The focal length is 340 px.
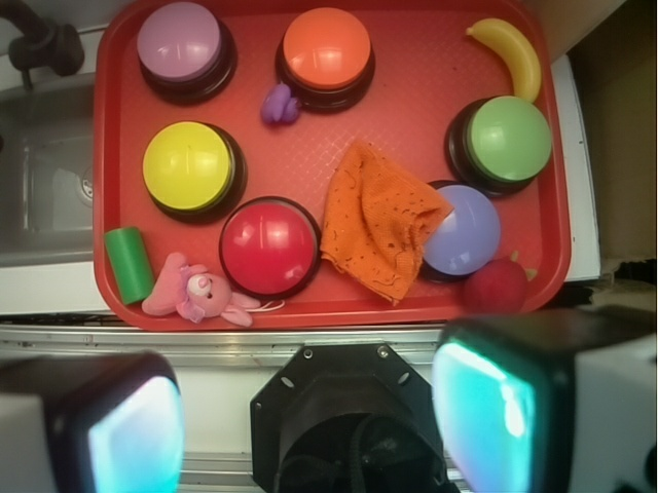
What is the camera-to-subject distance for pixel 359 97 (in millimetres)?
291

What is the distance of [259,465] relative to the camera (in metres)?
0.263

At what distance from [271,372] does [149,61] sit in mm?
280

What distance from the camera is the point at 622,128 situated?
268 mm

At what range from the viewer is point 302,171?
0.294 meters

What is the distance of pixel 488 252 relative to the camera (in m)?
0.263

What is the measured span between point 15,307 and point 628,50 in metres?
0.583

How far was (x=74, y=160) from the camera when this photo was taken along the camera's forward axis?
0.294m

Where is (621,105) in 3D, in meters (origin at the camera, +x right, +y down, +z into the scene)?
(0.271, -0.128, 0.265)

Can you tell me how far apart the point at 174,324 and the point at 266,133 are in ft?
0.596

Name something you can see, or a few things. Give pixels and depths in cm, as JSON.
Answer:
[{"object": "mauve-purple button", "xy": [181, 40], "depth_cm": 26.7}, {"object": "small glossy violet-purple lumpy toy", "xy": [278, 104], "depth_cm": 27.5}, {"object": "bluish-lavender button", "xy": [467, 227], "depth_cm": 25.8}, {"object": "orange button", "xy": [326, 47], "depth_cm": 26.3}, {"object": "red tray", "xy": [412, 102], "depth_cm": 29.9}, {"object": "orange cloth", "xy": [379, 221], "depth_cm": 26.1}]

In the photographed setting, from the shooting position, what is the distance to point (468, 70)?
300 millimetres

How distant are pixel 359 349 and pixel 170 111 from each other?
265 millimetres

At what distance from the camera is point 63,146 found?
0.967 feet

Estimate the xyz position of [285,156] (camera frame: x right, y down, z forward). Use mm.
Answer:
(-24, -83, 295)
